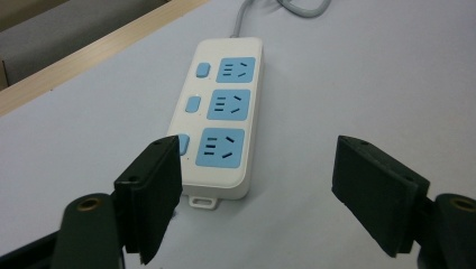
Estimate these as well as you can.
Can I get the width of the white power strip at (220, 114) (inches)? Format: JSON
=> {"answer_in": 3}
Depth of the white power strip at (220, 114) from the viewer (inches)? Format: JSON
=> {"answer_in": 8}
